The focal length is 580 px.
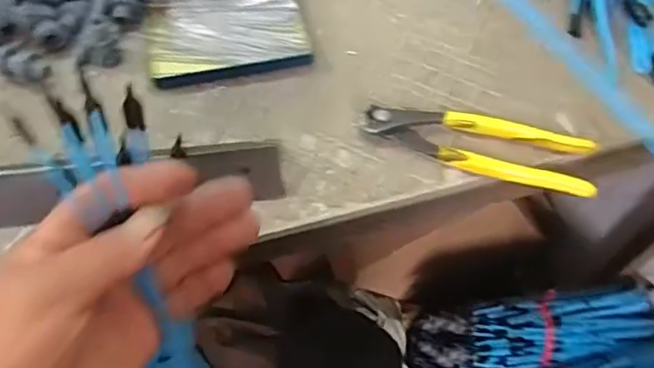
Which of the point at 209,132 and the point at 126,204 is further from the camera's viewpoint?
the point at 209,132

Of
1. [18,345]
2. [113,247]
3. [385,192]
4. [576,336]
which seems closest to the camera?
[18,345]

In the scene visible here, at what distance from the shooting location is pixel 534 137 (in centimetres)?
42.2

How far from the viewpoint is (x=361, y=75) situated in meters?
0.46

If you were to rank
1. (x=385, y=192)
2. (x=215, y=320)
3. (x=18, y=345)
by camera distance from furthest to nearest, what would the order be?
1. (x=215, y=320)
2. (x=385, y=192)
3. (x=18, y=345)

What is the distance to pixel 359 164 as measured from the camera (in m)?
0.41

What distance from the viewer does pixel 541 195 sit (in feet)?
3.13

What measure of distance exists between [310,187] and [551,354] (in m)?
0.50

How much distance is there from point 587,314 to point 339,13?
0.53 metres

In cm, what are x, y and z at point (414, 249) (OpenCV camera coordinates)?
(12.0, 9.0, 79.8)

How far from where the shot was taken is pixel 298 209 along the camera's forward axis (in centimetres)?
39.2

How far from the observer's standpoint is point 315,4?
488 mm

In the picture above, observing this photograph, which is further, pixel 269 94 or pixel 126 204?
pixel 269 94

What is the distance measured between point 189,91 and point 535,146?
0.849ft

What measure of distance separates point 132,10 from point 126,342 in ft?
0.99

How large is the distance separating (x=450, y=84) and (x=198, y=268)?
27.3 cm

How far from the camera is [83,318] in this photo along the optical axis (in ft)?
0.74

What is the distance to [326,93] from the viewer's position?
1.457 feet

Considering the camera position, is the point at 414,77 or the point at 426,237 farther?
the point at 426,237

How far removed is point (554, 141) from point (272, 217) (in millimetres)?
210

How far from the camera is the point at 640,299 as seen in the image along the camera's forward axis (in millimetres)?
800

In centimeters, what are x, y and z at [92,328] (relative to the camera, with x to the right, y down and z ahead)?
(-9.7, 6.0, 24.0)

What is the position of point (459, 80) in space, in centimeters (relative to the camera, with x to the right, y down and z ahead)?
(10.5, -8.2, 46.3)
